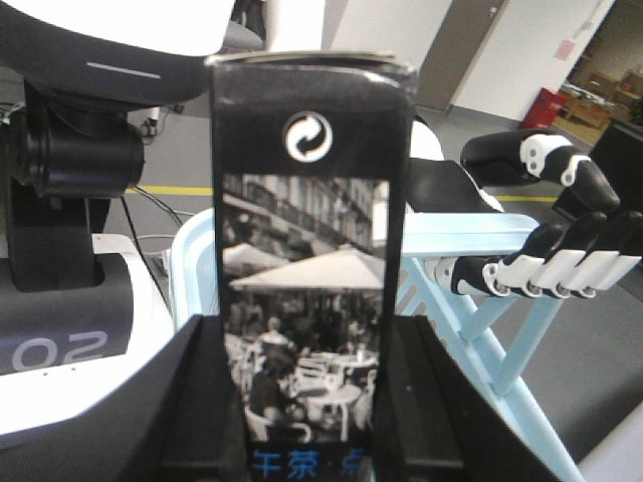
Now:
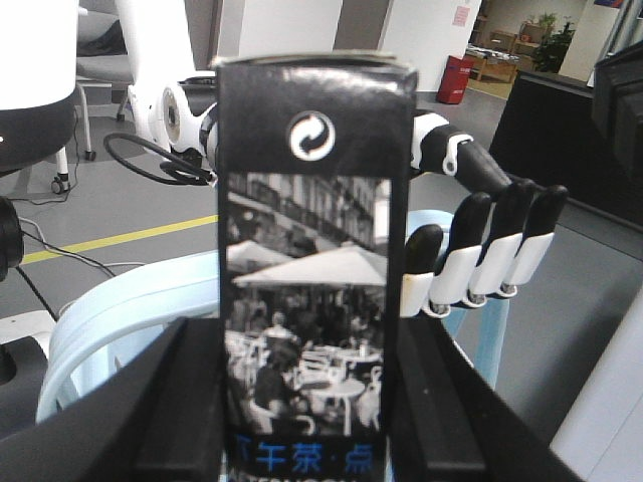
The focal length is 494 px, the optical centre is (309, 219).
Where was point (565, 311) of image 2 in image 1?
[601, 368]
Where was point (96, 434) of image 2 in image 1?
on the gripper
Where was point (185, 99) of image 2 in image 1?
hidden
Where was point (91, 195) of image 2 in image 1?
[172, 145]
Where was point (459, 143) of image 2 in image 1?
[580, 161]
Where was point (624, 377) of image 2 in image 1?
out of view
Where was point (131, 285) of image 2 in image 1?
hidden
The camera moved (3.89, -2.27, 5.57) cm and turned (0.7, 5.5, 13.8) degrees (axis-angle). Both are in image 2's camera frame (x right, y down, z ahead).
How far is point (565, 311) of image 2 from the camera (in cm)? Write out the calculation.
Match in image 1: (601, 368)
Lens distortion: small
Without the rotation = (601, 368) rotated by (-0.7, -5.5, -13.8) degrees = (567, 302)
Shift in y = 302 - 311 = -9 px, too small to triangulate
Depth by eye ≈ 180.1 cm
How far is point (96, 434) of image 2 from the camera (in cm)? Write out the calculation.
Match in image 1: it moves with the camera, so can't triangulate
Depth by eye ≈ 6.9 cm
